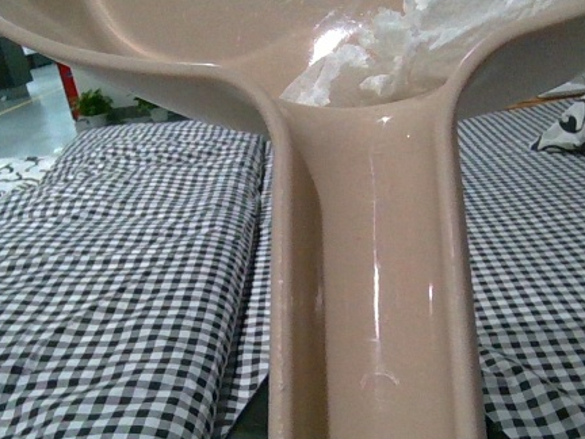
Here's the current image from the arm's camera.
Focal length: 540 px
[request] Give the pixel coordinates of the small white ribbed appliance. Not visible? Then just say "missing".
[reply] missing
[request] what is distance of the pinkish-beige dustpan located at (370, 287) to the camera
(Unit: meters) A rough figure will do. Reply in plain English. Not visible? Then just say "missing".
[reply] In this image, the depth of the pinkish-beige dustpan located at (370, 287) is roughly 0.09 m.
